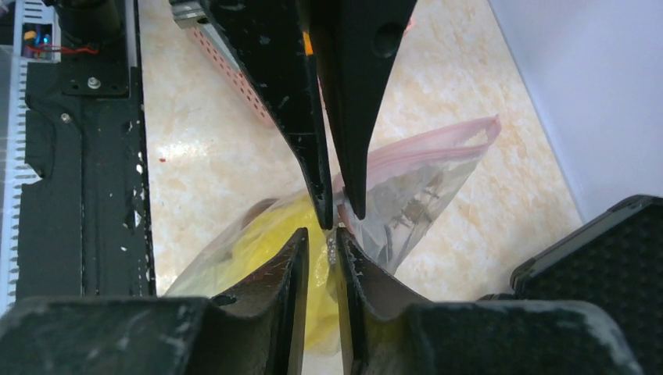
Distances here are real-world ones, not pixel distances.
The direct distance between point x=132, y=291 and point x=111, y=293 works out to 1.9 cm.
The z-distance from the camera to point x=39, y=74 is 39.5 cm.
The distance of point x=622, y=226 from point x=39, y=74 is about 74.5 cm.
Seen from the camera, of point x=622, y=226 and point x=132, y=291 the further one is point x=622, y=226.
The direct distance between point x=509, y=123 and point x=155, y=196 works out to 61.6 cm.
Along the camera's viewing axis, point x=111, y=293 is 35.0 cm out.
